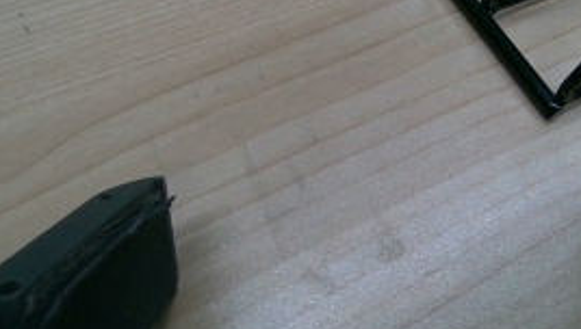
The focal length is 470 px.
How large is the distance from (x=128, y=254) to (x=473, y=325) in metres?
0.067

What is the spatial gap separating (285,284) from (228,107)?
47 mm

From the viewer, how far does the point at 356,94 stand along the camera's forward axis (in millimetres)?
119

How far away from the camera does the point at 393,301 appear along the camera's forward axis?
9.6 centimetres

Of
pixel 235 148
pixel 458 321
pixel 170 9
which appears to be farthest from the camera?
pixel 170 9

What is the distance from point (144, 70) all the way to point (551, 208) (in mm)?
108

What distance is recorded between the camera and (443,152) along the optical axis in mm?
109

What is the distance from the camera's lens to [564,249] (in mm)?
95

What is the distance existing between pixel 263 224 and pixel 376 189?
2.7 centimetres

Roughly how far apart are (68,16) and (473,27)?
0.373ft

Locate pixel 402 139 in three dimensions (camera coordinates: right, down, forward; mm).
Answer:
(27, -6, 112)

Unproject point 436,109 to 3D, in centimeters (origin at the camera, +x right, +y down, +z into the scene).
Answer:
(3.7, -1.4, 11.4)

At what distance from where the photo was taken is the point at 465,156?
0.108m

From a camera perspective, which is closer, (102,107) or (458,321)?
(458,321)

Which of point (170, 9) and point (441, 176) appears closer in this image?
point (441, 176)

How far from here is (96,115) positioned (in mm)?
126

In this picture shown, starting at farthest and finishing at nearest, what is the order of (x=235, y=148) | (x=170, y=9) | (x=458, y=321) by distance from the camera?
1. (x=170, y=9)
2. (x=235, y=148)
3. (x=458, y=321)

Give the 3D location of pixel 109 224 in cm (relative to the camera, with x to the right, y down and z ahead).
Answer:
(-2.6, 0.9, 7.3)

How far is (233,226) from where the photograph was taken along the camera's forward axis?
0.356 ft

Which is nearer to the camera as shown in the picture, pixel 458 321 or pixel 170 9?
pixel 458 321

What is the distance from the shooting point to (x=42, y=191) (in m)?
0.119

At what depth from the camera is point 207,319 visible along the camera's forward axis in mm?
100

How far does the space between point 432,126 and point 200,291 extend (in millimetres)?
65
